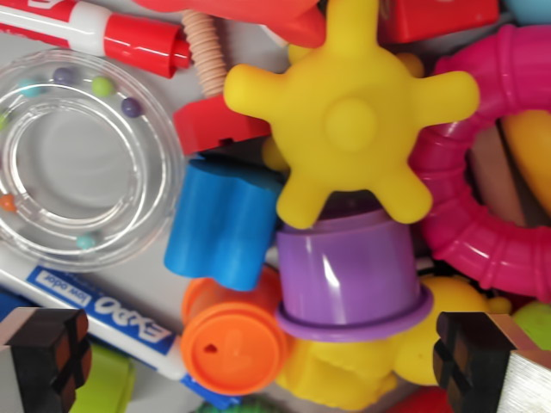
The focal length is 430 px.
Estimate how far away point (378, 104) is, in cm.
12.6
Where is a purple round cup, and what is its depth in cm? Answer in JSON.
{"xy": [353, 288], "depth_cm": 14.5}
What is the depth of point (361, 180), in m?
0.137
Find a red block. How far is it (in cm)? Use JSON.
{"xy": [408, 21], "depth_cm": 13.5}
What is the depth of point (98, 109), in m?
0.166
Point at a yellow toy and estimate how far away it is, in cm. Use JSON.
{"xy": [347, 112], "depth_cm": 11.8}
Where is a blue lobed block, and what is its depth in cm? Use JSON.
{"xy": [226, 217], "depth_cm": 15.5}
